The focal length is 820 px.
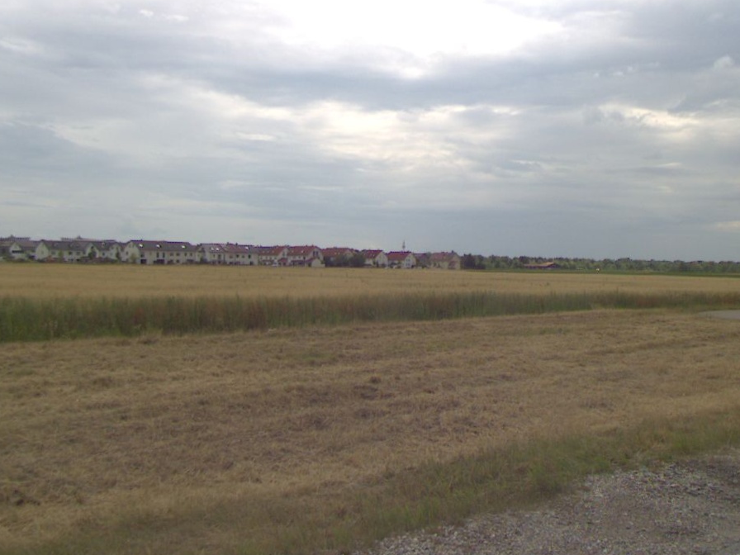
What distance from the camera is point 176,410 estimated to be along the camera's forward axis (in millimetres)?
9345

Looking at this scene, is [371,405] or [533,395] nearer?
[371,405]

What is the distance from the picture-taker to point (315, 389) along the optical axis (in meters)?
10.8

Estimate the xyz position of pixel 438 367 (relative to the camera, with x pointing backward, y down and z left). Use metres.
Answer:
(-13.98, 1.49, -1.19)

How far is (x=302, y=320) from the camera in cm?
2328

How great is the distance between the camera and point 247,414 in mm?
9042

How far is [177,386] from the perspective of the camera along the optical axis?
1147cm

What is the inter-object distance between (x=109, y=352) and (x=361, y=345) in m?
5.32

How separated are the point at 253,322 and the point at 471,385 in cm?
1130

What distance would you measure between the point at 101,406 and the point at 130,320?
9.82 m

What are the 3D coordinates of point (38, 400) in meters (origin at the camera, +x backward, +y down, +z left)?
(-10.20, 1.47, 4.10)

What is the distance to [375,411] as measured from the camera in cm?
920

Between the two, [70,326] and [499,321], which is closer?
[70,326]

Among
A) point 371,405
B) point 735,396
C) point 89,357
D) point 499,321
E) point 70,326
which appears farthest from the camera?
point 499,321

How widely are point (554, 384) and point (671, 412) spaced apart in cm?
237

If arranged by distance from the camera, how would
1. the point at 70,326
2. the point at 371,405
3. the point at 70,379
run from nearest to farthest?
the point at 371,405
the point at 70,379
the point at 70,326

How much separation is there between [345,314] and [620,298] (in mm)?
19641

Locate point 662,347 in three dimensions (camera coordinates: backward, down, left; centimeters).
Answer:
(-1819, 151, -654)

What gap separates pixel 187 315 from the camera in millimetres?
20780

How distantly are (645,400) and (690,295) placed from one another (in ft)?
130

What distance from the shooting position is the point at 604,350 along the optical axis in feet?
58.3

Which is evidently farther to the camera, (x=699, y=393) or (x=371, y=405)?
(x=699, y=393)

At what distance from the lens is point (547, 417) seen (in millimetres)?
9354
